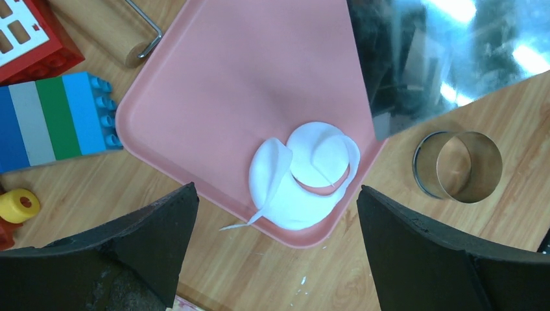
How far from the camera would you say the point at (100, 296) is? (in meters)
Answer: 0.068 m
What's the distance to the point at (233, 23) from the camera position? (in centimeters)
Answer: 25.9 cm
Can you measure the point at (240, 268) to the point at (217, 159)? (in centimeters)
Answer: 10.7 cm
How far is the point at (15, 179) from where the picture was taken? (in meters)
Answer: 0.243 m
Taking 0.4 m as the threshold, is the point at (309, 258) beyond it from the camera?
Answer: no
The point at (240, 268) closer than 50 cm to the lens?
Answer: yes
